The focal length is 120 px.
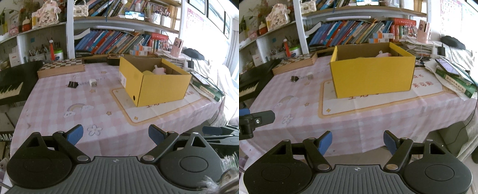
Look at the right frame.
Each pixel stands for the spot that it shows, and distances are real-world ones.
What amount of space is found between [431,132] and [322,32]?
4.390 feet

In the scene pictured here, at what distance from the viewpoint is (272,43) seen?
0.805 metres

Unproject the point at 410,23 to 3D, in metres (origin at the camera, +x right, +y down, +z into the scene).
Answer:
(0.430, -0.621, 0.760)

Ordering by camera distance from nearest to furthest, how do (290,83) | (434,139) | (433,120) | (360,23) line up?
(433,120)
(290,83)
(360,23)
(434,139)

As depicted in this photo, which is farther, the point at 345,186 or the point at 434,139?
the point at 434,139

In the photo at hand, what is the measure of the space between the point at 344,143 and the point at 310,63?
495 mm

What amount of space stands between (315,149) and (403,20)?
1.033 m

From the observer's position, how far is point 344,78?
0.313 m

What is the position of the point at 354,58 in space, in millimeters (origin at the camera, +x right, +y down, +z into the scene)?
(-18, -167, 487)

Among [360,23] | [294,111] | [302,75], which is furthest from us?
[360,23]

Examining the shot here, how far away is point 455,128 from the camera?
2.418 ft

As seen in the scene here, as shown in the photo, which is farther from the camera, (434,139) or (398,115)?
(434,139)

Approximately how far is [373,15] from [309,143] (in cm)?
100.2

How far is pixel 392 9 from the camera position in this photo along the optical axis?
630mm

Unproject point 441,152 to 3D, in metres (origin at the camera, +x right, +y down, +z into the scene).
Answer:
(0.059, 0.037, 0.059)

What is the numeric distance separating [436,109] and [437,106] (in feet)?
0.041

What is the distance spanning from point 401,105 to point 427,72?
0.296m

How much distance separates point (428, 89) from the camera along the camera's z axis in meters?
0.370

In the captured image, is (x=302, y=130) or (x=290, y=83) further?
(x=290, y=83)

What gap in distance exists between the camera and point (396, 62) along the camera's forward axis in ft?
0.979

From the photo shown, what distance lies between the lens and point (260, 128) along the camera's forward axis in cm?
26.3

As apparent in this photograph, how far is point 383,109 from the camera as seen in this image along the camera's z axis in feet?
1.003

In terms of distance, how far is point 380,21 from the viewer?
73.8 cm
